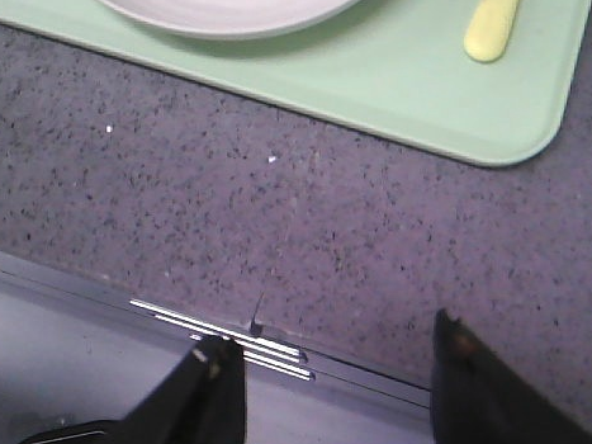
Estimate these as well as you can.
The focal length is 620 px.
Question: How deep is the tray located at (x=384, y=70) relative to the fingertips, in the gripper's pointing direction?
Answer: It's 241 millimetres.

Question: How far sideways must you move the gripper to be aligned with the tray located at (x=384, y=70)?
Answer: Just about 28 millimetres to the right.

